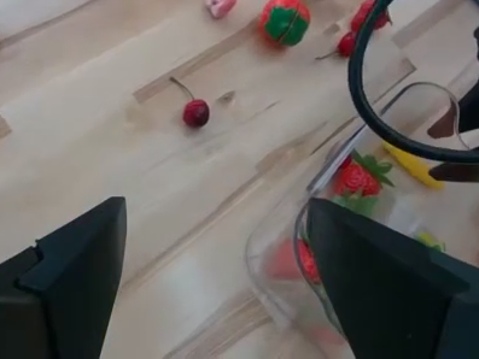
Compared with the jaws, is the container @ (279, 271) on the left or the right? Right
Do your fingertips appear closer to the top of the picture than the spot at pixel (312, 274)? Yes
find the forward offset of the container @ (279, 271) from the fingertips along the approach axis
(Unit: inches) Roughly 6.2 in
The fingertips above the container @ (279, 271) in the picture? Yes
